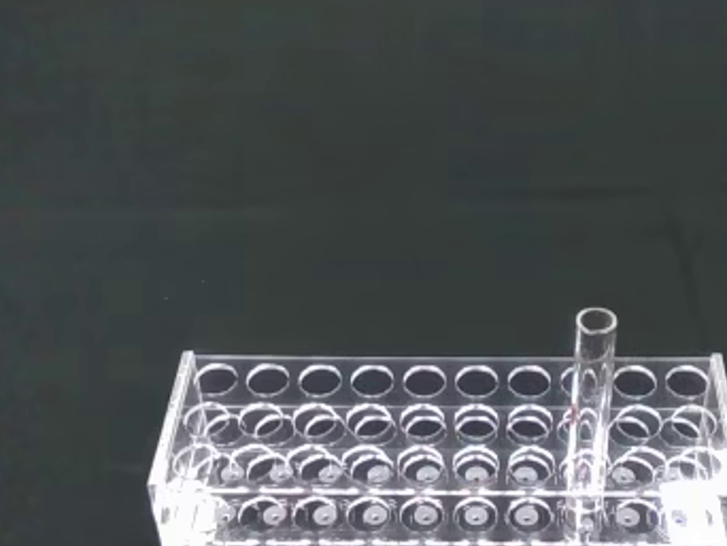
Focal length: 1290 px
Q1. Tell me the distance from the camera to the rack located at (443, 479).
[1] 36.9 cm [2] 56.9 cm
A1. [2] 56.9 cm

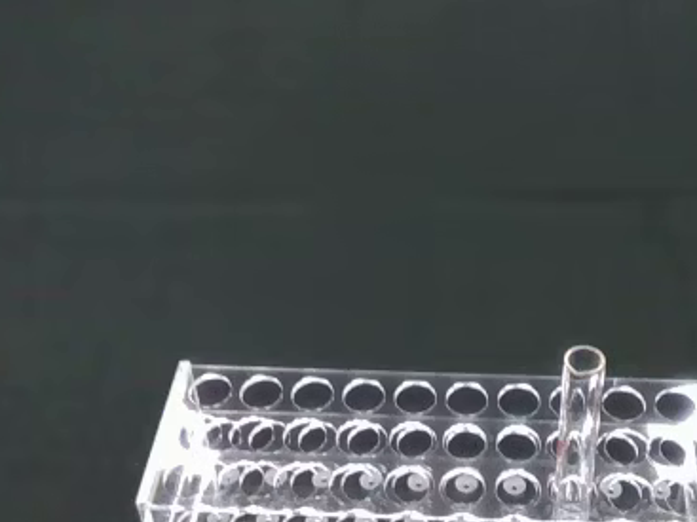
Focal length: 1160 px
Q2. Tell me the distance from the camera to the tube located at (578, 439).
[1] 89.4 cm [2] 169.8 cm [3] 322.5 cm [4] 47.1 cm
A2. [4] 47.1 cm

